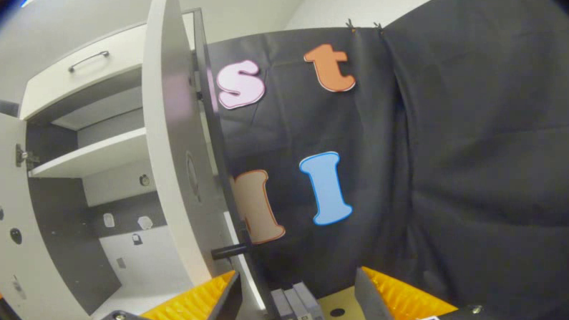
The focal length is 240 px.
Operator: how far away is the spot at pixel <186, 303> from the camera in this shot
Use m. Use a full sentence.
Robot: Along the camera's viewing axis, the spot at pixel <186, 303> is 0.09 m out.
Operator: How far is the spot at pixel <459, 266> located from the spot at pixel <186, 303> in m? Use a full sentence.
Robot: The distance separating the spot at pixel <459, 266> and the spot at pixel <186, 303> is roughly 0.71 m.
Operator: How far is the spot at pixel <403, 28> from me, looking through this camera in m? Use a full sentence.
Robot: The range from the camera to the spot at pixel <403, 28> is 0.59 m.
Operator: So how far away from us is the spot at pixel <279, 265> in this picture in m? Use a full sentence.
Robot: The range from the camera to the spot at pixel <279, 265> is 0.58 m.
